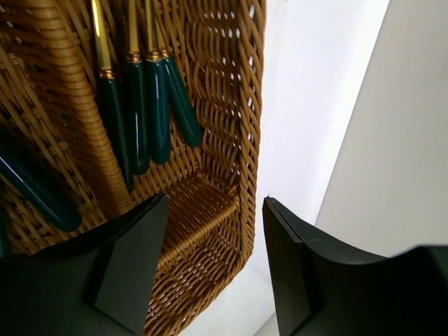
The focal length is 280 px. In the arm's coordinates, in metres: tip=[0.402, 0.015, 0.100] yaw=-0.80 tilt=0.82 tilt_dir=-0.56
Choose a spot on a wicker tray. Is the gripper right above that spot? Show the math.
Wicker tray: pixel (248, 140)
Where the gripper would land: (145, 151)
Error right in the picture ~ 0.059 m
Error up in the picture ~ -0.001 m
Picture right, in the arm's axes = (cos(yaw), sin(yaw)) = (cos(-0.80), sin(-0.80)) = (0.697, -0.717)
Picture up, in the arm's axes = (-sin(yaw), cos(yaw)) = (0.717, 0.697)
Move = error right * picture right + error up * picture up = 0.059 * (0.697, -0.717) + (-0.001) * (0.717, 0.697) = (0.040, -0.043) m
New position = tip + move = (0.402, 0.015) + (0.040, -0.043) = (0.442, -0.028) m
Length of the move = sqrt(0.040**2 + (-0.043)**2) = 0.059 m
Lined up (within 0.02 m)? 0.059 >= 0.02, so no
